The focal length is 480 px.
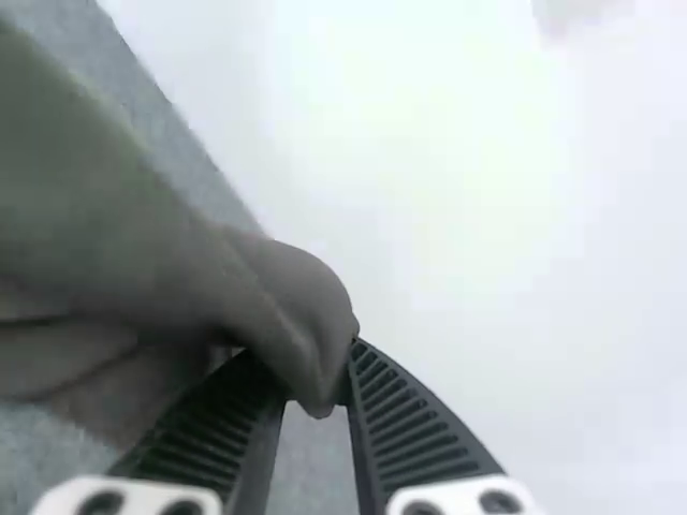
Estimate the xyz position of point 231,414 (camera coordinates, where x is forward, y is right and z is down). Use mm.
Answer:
(97, -25, 31)

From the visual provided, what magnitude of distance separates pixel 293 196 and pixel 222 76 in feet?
0.466

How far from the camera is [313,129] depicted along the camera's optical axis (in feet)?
1.643

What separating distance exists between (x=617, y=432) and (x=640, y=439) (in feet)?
0.083

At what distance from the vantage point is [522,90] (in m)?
0.429

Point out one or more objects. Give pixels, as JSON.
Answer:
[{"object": "shirt", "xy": [162, 279]}]

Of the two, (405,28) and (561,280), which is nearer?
(405,28)

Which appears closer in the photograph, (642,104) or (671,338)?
(642,104)

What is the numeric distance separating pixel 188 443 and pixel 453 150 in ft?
1.407

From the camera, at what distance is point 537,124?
0.440 metres

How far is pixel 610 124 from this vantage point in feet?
1.377

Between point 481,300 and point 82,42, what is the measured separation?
468 mm

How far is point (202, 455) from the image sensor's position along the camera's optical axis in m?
0.085

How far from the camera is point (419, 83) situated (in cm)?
45.1

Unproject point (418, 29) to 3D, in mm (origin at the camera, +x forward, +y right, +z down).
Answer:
(429, 56, -202)

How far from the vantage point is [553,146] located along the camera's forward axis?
0.443 m

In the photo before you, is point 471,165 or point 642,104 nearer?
point 642,104

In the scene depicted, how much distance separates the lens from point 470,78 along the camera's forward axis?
1.431 ft
